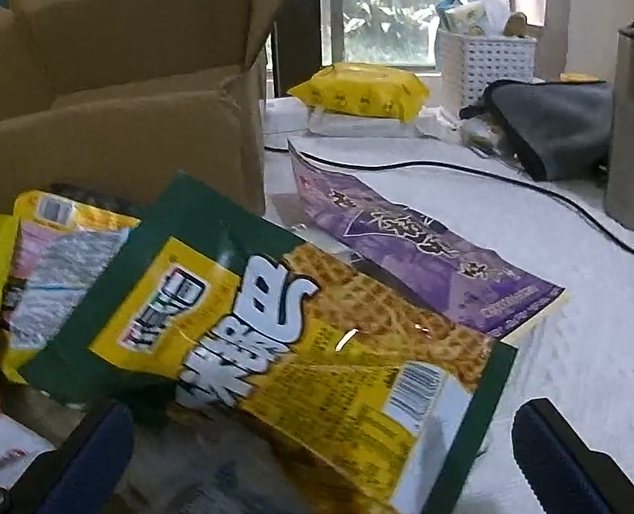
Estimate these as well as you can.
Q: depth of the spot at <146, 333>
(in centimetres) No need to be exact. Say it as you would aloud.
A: seventeen centimetres
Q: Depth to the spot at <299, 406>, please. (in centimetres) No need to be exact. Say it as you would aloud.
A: fourteen centimetres
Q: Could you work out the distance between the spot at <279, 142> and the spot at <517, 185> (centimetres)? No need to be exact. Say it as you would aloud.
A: twenty-six centimetres
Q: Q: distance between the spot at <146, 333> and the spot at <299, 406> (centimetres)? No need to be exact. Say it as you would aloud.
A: seven centimetres
